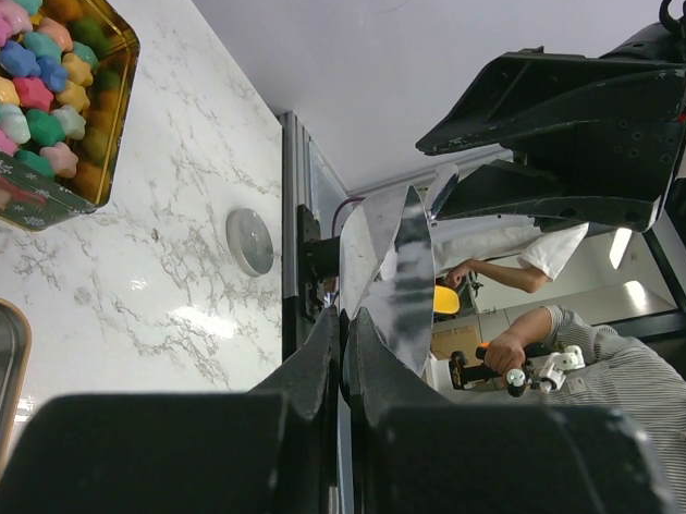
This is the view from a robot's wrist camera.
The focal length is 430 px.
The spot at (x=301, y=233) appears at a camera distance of 67 cm.
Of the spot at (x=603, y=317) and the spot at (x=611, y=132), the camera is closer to the spot at (x=611, y=132).
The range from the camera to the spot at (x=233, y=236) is 49 cm.
